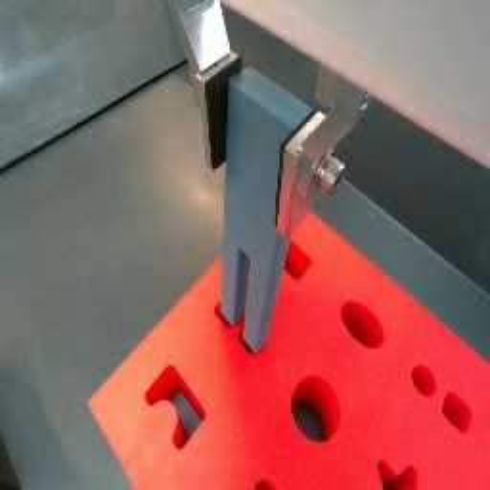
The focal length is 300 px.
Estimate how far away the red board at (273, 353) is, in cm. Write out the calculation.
Actual size ≈ 26.9 cm
Edge pixels: (133, 353), (473, 353)
Size in the image = 473 - 133 = 340 px
Depth = focal length * actual size / size in the image = 300 * 26.9 / 340 = 23.7 cm
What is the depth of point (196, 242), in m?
0.342
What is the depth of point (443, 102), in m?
0.064
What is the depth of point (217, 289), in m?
0.258
